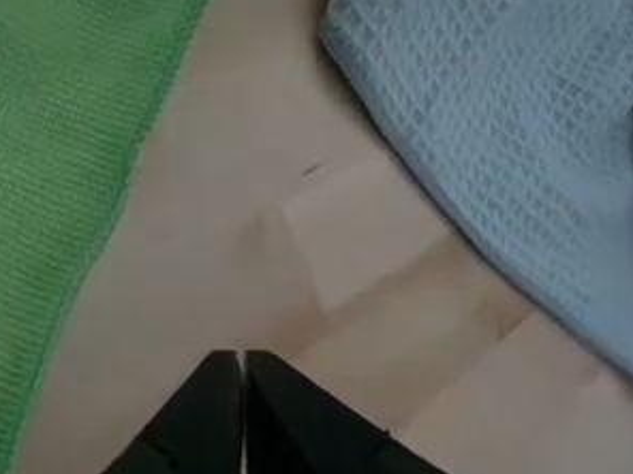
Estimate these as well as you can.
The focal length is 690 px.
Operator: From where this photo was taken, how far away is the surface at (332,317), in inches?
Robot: 9.5
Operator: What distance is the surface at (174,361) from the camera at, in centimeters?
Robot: 19.8
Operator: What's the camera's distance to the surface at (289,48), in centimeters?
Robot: 24.3
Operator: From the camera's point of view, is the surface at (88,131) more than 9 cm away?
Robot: Yes
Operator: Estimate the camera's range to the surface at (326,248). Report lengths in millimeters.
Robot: 242
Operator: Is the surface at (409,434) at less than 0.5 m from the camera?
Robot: Yes
